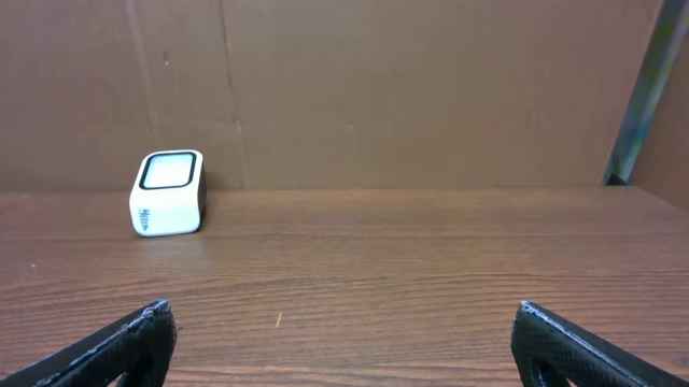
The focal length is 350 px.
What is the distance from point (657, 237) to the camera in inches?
19.50

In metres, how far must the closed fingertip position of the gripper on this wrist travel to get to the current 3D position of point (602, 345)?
0.058

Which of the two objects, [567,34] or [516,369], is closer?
[516,369]

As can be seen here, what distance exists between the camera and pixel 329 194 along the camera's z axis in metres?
0.632

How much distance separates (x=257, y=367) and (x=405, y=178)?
17.23 inches

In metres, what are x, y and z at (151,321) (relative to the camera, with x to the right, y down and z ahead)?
(-0.046, 0.032, 0.084)

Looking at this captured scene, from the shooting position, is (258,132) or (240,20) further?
(258,132)

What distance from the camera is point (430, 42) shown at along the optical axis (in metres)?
0.555

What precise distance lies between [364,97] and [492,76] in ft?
0.708

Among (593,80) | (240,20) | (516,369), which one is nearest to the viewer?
(516,369)

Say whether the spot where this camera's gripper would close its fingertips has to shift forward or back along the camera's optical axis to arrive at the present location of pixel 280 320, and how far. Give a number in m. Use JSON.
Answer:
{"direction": "forward", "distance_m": 0.254}

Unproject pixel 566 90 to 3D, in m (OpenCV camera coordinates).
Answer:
(0.385, -0.173, 0.591)

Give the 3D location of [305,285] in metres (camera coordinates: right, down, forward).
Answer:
(-0.041, 0.107, 0.400)

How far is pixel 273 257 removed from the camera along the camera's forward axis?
45.0 cm

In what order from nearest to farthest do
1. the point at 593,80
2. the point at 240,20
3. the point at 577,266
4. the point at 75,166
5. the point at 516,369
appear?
the point at 516,369, the point at 577,266, the point at 240,20, the point at 593,80, the point at 75,166

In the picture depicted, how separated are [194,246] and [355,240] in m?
0.221

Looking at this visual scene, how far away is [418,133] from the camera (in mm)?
617

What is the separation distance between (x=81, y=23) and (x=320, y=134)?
16.03 inches

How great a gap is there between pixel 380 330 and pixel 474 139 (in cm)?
41.6

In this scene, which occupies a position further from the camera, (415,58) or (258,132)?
(258,132)

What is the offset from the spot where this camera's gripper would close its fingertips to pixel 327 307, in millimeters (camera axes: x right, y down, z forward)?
(-14, 87, 270)

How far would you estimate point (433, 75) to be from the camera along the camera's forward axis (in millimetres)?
577

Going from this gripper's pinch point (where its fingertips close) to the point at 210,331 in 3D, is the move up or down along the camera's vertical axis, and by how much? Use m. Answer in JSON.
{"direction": "down", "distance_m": 0.100}

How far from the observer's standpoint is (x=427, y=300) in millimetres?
376

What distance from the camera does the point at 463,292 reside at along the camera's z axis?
387mm

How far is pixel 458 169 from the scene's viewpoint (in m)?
0.645

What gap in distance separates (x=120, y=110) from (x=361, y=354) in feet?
1.839
